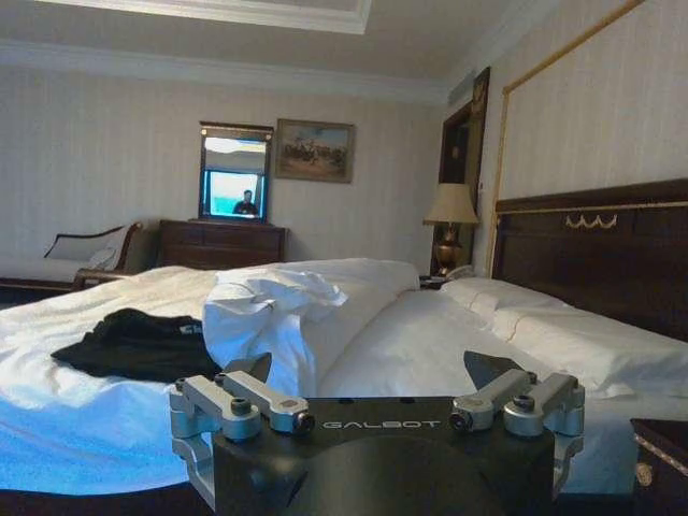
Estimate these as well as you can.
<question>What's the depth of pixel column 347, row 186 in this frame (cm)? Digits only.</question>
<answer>442.1</answer>
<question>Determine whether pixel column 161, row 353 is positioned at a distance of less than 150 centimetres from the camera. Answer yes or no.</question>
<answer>yes</answer>
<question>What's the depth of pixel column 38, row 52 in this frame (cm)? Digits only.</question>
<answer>408.6</answer>
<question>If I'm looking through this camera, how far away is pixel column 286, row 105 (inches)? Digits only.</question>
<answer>169.3</answer>
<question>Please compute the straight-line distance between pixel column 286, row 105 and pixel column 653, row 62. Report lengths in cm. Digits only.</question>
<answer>332.5</answer>
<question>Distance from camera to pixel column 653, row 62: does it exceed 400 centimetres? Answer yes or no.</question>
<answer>no</answer>
